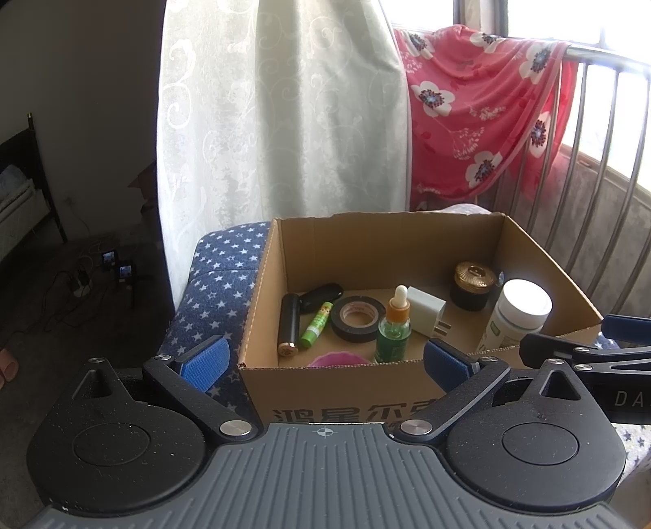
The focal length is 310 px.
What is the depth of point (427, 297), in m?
0.328
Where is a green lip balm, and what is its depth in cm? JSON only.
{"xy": [316, 324], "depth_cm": 33.6}
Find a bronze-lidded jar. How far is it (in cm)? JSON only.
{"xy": [474, 283], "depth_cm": 34.5}
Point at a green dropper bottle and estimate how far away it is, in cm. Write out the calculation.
Location: (394, 330)
Endpoints: (379, 321), (411, 328)
Apparent size = √((411 − 379)² + (328 − 321)²) = 33 px
Real size ≈ 3.1 cm
Depth = focal length × real size ÷ apparent size = 310 × 3.1 ÷ 33 = 29.1 cm
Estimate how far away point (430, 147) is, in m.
1.308
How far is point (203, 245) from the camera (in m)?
0.523
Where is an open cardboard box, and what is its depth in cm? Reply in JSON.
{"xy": [366, 244], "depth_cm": 36.9}
